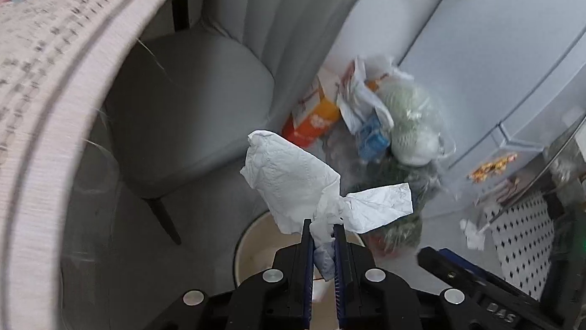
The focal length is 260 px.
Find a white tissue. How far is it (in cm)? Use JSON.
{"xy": [299, 187], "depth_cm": 14.6}
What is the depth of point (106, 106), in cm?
38.8
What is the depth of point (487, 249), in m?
1.143
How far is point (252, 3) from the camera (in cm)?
54.1
